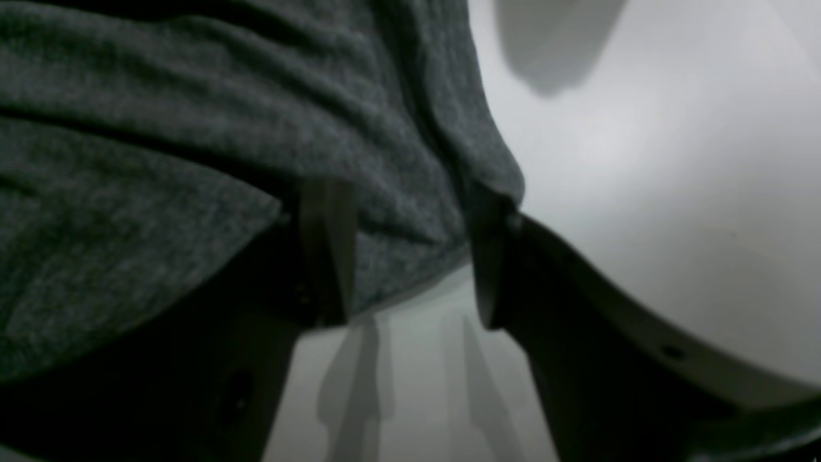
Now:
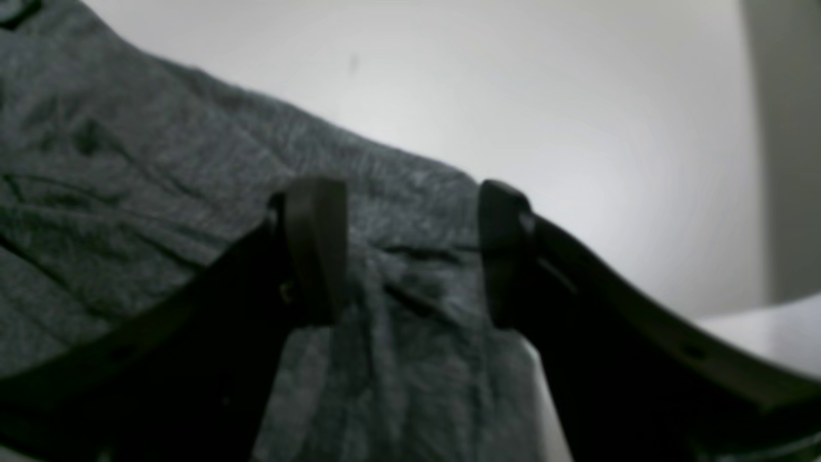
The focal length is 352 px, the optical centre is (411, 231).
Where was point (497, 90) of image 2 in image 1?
out of view
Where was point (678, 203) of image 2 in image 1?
out of view
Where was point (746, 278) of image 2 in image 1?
out of view
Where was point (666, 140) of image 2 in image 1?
out of view
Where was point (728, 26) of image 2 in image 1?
out of view
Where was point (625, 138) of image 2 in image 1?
out of view
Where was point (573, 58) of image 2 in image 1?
out of view
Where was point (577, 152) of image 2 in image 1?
out of view
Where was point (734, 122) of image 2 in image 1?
out of view
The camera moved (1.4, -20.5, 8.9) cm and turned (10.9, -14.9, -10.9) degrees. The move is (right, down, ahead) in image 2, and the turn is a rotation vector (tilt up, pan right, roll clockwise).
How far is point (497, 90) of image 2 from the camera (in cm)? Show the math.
Same point in image 1: out of view, so can't triangulate
Depth ≈ 17.1 cm
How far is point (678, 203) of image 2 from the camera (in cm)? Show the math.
Same point in image 1: out of view, so can't triangulate
Depth ≈ 15.5 cm
